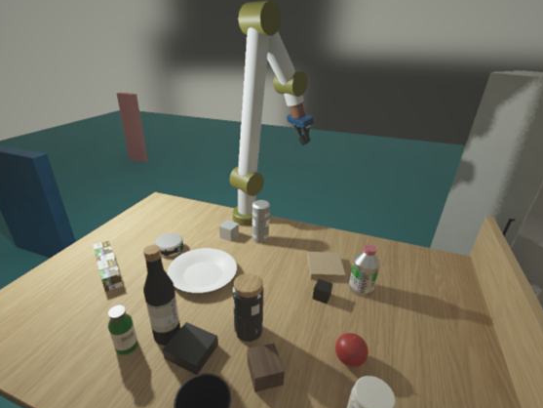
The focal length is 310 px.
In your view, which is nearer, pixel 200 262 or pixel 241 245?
pixel 200 262

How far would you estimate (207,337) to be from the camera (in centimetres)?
64.0

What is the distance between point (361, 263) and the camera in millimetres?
773

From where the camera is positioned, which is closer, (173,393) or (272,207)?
(173,393)

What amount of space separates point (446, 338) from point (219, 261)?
0.588 meters

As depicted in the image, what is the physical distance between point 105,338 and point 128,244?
36.3 centimetres

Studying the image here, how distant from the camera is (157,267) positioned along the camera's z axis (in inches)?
22.70

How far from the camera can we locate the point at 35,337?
0.652 meters

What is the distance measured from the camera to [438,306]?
0.791 metres

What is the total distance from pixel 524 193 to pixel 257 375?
1258 mm

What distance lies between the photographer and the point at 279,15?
870mm

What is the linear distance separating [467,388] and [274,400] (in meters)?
0.370

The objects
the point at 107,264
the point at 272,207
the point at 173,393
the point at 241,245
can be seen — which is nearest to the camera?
the point at 173,393

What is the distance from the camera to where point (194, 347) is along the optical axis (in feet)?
2.019

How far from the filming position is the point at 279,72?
101.7cm

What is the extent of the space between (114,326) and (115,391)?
116 millimetres

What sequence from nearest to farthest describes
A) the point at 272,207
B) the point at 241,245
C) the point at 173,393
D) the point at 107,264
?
1. the point at 173,393
2. the point at 107,264
3. the point at 241,245
4. the point at 272,207

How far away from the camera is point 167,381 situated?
22.89 inches

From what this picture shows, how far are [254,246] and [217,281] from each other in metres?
0.197

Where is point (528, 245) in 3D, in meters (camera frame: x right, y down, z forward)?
(1.164, 0.190, 1.464)

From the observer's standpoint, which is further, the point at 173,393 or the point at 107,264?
the point at 107,264

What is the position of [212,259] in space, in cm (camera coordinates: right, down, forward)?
(-17.5, 16.3, 90.7)

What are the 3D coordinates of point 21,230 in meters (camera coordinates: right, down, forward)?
(-1.585, 0.171, 1.907)
